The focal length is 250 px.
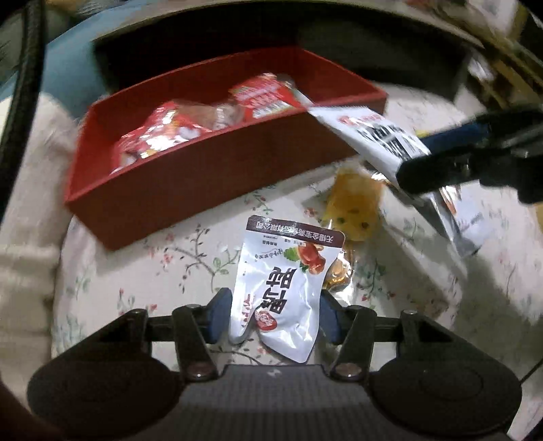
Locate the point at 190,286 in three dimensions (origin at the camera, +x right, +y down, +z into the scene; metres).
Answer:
(-0.060, 0.049, 0.176)

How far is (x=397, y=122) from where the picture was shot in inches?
11.68

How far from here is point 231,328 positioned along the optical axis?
14.1 centimetres

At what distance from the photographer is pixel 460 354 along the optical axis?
5.1cm

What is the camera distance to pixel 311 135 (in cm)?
20.8

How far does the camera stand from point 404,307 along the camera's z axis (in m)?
0.164

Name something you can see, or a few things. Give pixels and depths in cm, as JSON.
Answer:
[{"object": "red box", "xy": [203, 170], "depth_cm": 18.7}, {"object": "pack", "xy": [373, 135], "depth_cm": 15.0}, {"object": "yellow snack", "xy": [353, 203], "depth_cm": 19.7}]

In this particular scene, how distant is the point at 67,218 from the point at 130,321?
18.2 cm

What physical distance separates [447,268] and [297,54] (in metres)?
0.317

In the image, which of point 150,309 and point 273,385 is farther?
point 150,309

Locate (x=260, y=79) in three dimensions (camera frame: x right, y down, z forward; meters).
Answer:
(-0.015, -0.186, 0.296)

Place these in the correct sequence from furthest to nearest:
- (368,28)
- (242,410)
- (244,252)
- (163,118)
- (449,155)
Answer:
(368,28) → (163,118) → (244,252) → (449,155) → (242,410)

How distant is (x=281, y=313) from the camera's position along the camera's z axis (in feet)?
0.461

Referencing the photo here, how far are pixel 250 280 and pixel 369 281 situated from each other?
0.294 ft

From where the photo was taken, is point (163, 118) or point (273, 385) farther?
point (163, 118)

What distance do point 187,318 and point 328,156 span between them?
19.8 cm

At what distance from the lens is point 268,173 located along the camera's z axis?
21.8 centimetres

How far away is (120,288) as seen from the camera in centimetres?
17.4
